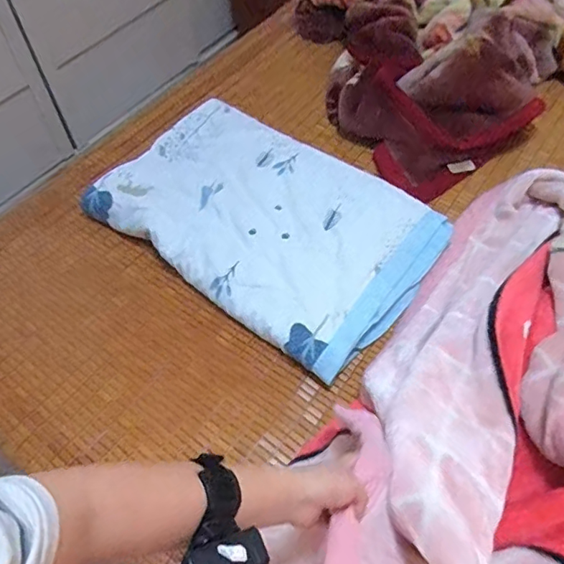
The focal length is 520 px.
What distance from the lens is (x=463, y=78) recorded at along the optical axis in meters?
1.25

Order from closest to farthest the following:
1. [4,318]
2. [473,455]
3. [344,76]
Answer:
[473,455] → [4,318] → [344,76]

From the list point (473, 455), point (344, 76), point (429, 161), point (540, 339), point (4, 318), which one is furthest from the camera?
point (344, 76)

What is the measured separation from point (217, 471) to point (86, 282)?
2.464 feet

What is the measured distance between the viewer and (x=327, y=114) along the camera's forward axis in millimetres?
1369

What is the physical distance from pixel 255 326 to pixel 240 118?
2.059 ft

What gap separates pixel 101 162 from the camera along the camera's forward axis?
1.33 meters

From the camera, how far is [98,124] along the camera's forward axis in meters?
2.43

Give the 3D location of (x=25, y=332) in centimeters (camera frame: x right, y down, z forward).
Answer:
(-50.0, 9.9, 101.0)

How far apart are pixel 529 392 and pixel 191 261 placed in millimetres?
657

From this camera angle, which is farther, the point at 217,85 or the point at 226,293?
the point at 217,85

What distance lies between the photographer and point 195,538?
0.41 m

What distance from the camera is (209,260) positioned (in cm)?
103.1

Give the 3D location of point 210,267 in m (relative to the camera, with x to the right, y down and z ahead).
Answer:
(-0.141, -0.029, 1.026)

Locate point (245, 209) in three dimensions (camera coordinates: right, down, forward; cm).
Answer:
(-8.0, -15.8, 112.0)

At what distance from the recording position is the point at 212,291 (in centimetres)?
101.2

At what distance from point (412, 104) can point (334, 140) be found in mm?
214

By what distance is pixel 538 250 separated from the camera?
1.03 meters

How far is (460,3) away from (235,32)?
115.7cm

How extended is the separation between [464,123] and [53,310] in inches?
40.59

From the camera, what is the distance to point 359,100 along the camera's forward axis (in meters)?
1.35

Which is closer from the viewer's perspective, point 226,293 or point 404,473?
point 404,473
